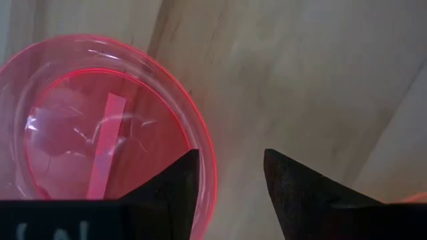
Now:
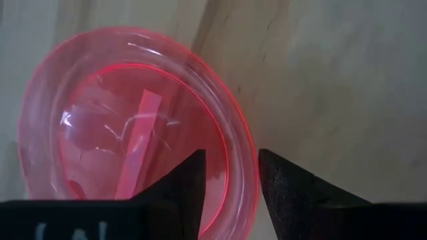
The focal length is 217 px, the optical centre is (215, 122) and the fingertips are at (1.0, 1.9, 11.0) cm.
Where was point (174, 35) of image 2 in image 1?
[130, 41]
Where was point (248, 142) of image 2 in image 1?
[206, 139]
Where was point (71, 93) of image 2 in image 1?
[34, 98]
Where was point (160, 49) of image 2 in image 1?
[119, 55]
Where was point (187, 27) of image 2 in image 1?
[142, 34]
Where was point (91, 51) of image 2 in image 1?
[52, 58]
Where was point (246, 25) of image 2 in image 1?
[194, 32]
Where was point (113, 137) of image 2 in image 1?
[83, 139]
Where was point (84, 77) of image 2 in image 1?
[47, 83]
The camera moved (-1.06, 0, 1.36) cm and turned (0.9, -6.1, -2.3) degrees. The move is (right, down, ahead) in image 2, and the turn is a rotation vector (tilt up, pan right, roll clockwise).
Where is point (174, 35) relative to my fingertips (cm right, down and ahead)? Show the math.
Same point in image 1: (130, 41)
Lens distortion: small
With the camera's turn undone = (130, 41) rotated by (-0.9, 6.1, 2.3) degrees = (159, 45)
Shift in x = 159 - 174 = -15 px
Pixels from centre = 159 - 215 = -56 px
Depth = (focal length · move right - pixels from centre · move ahead) / shift = (217 · (-1.06) - (-56) · 1.36) / (-15) = (-230.02 - (-76.16)) / (-15) = -153.86 / (-15) = 10.3 cm
Right of the camera = (x - centre x) · depth / focal length = (174 - 215) · 10.3 / 217 = -1.9 cm
Down from the camera = (y - centre y) · depth / focal length = (35 - 122) · 10.3 / 217 = -4.1 cm
From the fingertips = (right, down, depth) - fingertips = (-1.9, -4.1, 10.3) - (1.0, 1.9, 11.0) = (-2.9, -6.0, -0.7) cm
Between the fingers? no
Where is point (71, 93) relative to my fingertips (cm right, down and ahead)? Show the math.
Same point in image 1: (34, 98)
Lens distortion: small
With the camera's turn undone = (34, 98) rotated by (-0.9, 6.1, 2.3) degrees = (71, 97)
Shift in y = 97 - 93 = 4 px, too small to triangulate
Estimated depth ≈ 12.4 cm
Right of the camera = (x - centre x) · depth / focal length = (71 - 215) · 12.4 / 217 = -8.2 cm
Down from the camera = (y - centre y) · depth / focal length = (93 - 122) · 12.4 / 217 = -1.7 cm
From the fingertips = (right, down, depth) - fingertips = (-8.2, -1.7, 12.4) - (1.0, 1.9, 11.0) = (-9.2, -3.6, 1.4) cm
Between the fingers? no
